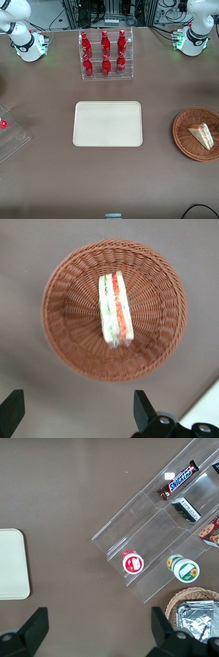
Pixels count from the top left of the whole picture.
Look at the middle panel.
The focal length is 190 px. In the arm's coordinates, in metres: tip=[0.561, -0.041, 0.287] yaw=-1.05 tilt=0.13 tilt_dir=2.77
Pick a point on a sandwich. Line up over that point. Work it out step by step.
Sandwich: pixel (116, 308)
Where the gripper would land: (100, 326)
Gap right in the image ≈ 0.033 m
Gap up in the image ≈ 0.050 m
Image right, in the arm's axes = (cos(yaw), sin(yaw)) = (cos(-1.05), sin(-1.05)) = (0.498, -0.867)
Image up, in the arm's axes = (-sin(yaw), cos(yaw)) = (0.867, 0.498)
Move = gap right × image right + gap up × image up = 0.033 × (0.498, -0.867) + 0.050 × (0.867, 0.498) = (0.060, -0.004) m
Target = tip + move = (0.561, -0.041) + (0.060, -0.004) = (0.621, -0.045) m
Length of the move = √(0.060² + (-0.004)²) = 0.060 m
Lined up already (within 0.02 m)? 0.060 ≥ 0.02, so no
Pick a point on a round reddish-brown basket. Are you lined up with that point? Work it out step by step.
Round reddish-brown basket: pixel (64, 344)
Where the gripper would land: (100, 326)
Gap right in the image ≈ -0.081 m
Gap up in the image ≈ -0.040 m
Image right, in the arm's axes = (cos(yaw), sin(yaw)) = (cos(-1.05), sin(-1.05)) = (0.498, -0.867)
Image up, in the arm's axes = (-sin(yaw), cos(yaw)) = (0.867, 0.498)
Move = gap right × image right + gap up × image up = -0.081 × (0.498, -0.867) + (-0.040) × (0.867, 0.498) = (-0.075, 0.050) m
Target = tip + move = (0.561, -0.041) + (-0.075, 0.050) = (0.486, 0.009) m
Length of the move = √((-0.075)² + 0.050²) = 0.090 m
Lined up (within 0.02 m)? 0.090 ≥ 0.02, so no
